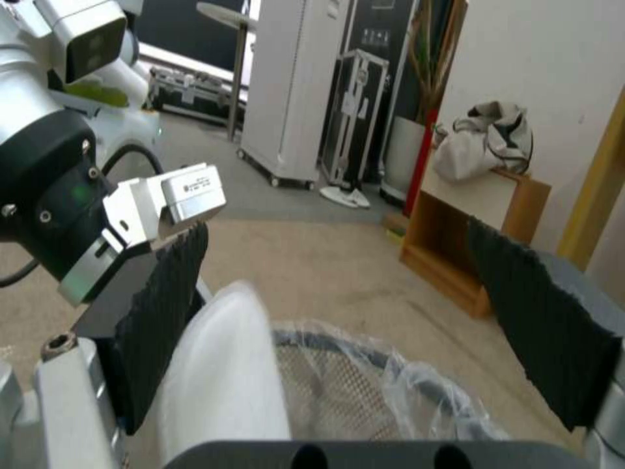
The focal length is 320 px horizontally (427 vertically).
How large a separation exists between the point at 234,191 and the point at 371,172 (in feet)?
4.638

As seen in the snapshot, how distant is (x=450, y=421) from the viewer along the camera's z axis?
171mm

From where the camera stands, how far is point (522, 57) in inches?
65.38

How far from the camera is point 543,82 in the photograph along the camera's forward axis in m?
1.584

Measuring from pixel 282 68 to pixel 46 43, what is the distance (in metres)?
1.843

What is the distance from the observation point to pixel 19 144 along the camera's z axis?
0.150 m

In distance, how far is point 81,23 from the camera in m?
0.188

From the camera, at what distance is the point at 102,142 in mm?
1104

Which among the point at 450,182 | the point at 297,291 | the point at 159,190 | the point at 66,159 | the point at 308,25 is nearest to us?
the point at 66,159

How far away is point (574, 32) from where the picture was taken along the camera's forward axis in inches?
58.47

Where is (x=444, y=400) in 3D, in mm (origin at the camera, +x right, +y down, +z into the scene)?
(73, 68, 175)

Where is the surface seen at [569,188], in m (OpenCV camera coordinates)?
(1.221, -0.173, 1.495)

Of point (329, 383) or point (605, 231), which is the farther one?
point (605, 231)

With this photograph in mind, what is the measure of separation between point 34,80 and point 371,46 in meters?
2.972

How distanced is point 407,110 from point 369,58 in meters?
0.661

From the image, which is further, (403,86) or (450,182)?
(403,86)

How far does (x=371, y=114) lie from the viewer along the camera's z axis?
234.5 centimetres

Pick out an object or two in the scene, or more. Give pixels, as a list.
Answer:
- white slipper (222,371)
